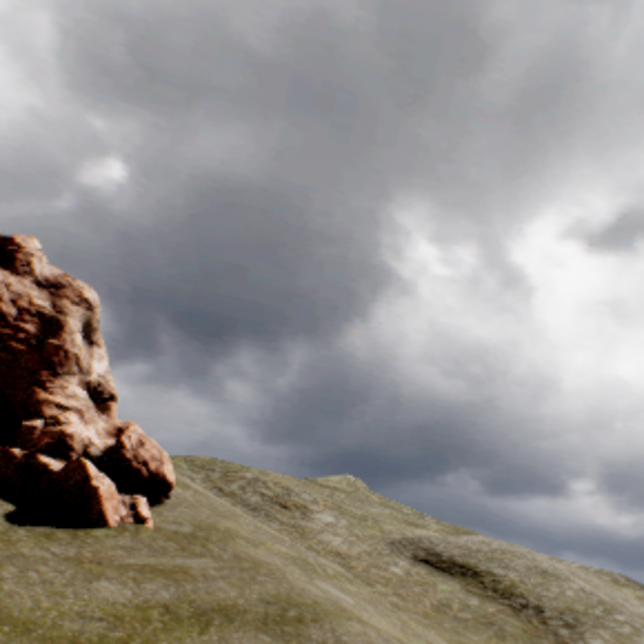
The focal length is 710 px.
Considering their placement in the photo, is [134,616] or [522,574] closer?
[134,616]

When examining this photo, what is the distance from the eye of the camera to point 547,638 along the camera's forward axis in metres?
26.1

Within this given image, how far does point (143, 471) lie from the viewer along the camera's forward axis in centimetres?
1438

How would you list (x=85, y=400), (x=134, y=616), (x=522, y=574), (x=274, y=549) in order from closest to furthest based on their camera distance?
1. (x=134, y=616)
2. (x=274, y=549)
3. (x=85, y=400)
4. (x=522, y=574)

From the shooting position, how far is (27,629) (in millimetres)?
8754

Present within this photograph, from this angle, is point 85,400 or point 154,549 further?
point 85,400

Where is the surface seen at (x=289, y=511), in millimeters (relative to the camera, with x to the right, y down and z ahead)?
(-1673, 10977, 39264)

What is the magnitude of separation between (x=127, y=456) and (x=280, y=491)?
28.6 meters

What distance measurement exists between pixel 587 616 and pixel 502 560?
5.92 metres

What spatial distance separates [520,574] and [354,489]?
35.4 metres

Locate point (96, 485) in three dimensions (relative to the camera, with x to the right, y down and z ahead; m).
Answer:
(-3.97, 3.05, 12.95)

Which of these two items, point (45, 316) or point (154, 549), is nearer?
point (154, 549)

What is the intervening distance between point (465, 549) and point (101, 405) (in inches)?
959

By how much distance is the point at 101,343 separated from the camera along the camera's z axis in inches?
772

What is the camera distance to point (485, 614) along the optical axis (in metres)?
27.8

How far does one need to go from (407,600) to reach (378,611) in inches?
579

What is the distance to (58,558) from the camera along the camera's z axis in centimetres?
1099

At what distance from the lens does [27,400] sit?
16.2 metres

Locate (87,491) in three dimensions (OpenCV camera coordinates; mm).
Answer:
(-4121, 3161, 12917)

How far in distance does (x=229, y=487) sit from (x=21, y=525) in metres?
29.0

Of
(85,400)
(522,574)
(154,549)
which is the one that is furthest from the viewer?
(522,574)

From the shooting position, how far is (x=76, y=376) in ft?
57.7

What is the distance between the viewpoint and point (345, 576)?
16.7 m
